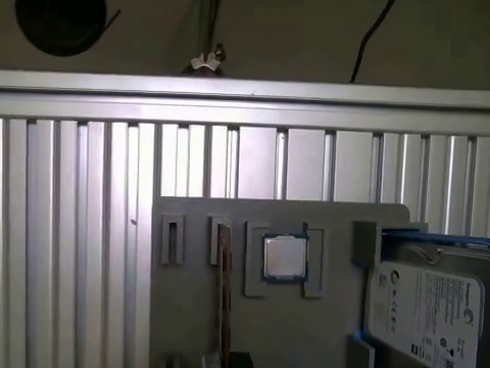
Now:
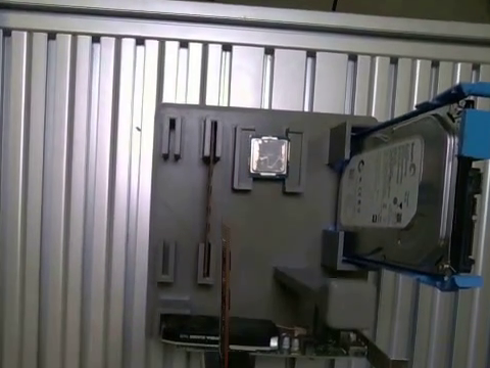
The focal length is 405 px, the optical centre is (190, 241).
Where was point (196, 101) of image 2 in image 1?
[199, 192]
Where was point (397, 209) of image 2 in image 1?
[447, 354]
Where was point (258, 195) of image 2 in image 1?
[273, 298]
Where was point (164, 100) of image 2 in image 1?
[163, 192]
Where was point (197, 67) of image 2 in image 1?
[200, 152]
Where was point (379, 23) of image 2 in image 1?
[408, 95]
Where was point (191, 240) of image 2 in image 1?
[197, 351]
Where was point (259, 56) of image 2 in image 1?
[271, 136]
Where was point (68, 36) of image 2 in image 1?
[51, 122]
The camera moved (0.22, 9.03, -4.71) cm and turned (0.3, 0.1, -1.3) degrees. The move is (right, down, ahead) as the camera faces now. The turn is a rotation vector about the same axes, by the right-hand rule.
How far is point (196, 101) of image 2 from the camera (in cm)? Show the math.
In image 1: (199, 192)
Lens distortion: small
Corrected for the turn = (199, 192) rotated by (-0.3, -0.1, 1.3) degrees = (199, 194)
Shift in y = 194 - 101 = 93 px
Pixels from centre = 194 - 241 = -47 px
Depth = (focal length · move down - pixels from centre · move ahead) / shift = (405 · 9.03 - (-47) · (-4.71)) / 93 = (3657.15 - 221.37) / 93 = 3435.78 / 93 = 36.9 cm
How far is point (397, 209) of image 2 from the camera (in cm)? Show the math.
In image 1: (447, 354)
Lens distortion: small
Corrected for the turn = (447, 354) rotated by (-0.3, -0.1, 1.3) degrees = (444, 362)
Shift in y = 362 - 209 = 153 px
Pixels from centre = 362 - 241 = 121 px
Depth = (focal length · move down - pixels from centre · move ahead) / shift = (405 · 9.03 - 121 · (-4.71)) / 153 = (3657.15 - (-569.91)) / 153 = 4227.06 / 153 = 27.6 cm
